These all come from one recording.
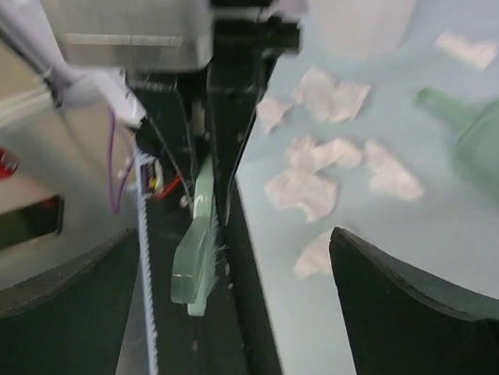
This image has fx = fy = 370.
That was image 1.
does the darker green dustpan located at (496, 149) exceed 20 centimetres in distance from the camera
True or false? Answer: true
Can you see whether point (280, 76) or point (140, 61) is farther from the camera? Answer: point (280, 76)
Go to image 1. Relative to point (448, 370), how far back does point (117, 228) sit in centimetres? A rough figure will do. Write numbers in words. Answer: fifty-two centimetres
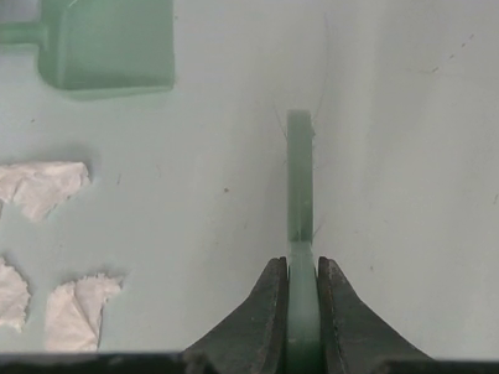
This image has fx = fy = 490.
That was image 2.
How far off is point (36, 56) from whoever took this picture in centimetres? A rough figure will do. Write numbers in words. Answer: fifty-three centimetres
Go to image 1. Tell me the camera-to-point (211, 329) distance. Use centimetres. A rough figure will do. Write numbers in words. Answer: forty-seven centimetres
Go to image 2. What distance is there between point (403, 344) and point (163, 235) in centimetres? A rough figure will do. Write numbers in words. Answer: thirty-seven centimetres
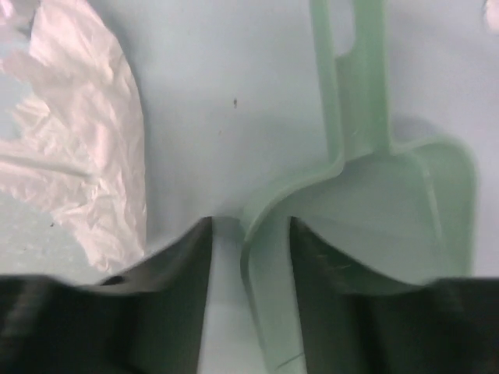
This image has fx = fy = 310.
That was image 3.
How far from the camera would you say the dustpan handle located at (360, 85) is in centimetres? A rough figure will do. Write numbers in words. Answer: seventeen centimetres
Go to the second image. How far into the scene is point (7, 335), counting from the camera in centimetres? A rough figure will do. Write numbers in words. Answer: forty-four centimetres
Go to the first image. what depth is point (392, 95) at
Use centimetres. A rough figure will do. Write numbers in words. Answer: fifty-nine centimetres
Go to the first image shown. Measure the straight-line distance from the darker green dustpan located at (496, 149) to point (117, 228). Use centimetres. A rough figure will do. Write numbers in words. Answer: fifty-seven centimetres
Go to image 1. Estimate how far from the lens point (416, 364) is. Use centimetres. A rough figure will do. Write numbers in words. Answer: eight centimetres
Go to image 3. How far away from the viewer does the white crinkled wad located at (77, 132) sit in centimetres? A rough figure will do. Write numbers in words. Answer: thirteen centimetres
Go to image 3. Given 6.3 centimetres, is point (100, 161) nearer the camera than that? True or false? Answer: false
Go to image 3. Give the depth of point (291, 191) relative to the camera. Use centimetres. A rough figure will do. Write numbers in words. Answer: sixteen centimetres
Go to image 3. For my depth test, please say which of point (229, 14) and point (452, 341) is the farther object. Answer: point (229, 14)
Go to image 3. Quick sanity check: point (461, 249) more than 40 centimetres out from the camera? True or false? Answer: false
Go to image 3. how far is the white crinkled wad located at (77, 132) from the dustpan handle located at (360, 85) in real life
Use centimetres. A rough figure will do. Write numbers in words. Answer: fourteen centimetres
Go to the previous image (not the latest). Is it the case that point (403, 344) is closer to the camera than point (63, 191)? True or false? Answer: true
